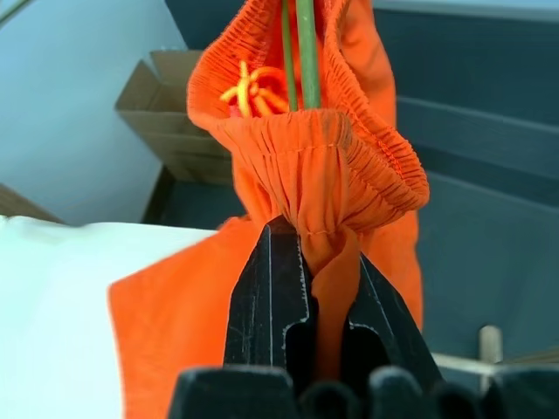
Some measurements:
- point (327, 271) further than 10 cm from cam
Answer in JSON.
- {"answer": false}
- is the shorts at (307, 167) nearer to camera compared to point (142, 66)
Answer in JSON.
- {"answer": true}
